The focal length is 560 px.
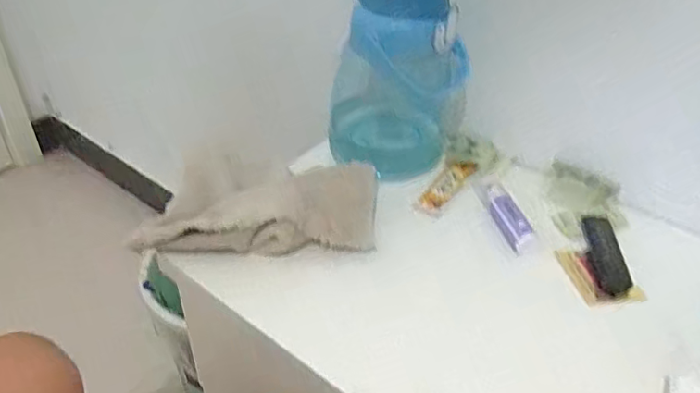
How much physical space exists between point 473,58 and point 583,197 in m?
0.184

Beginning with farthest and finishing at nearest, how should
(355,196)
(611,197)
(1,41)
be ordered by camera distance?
(1,41) → (611,197) → (355,196)

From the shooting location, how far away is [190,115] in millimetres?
1467

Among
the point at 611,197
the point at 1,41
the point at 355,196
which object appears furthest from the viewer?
the point at 1,41

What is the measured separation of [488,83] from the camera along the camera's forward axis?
2.166ft

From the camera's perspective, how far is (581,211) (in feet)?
1.913

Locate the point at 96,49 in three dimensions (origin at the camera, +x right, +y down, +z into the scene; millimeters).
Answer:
(-616, -360, 1299)

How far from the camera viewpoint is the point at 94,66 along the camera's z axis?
1.352 m

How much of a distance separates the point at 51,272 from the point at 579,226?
1.155m

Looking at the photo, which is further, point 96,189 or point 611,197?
point 96,189

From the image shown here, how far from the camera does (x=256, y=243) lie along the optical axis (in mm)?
488

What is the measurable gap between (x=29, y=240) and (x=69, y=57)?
0.451 meters

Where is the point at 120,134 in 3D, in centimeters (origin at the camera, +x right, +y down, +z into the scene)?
(-64.1, -17.5, 149.6)

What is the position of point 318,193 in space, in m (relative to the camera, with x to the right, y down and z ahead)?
(-0.031, -0.002, 0.513)

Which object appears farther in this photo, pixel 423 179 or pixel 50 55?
pixel 50 55

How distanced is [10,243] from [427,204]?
3.584 feet

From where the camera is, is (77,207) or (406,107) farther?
(77,207)

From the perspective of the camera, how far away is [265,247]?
49.5 centimetres

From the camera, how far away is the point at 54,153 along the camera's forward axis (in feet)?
4.627

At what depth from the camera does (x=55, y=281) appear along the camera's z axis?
4.040 ft

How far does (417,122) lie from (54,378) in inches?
16.73

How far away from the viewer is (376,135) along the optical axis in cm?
61.7

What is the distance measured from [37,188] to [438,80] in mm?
1097
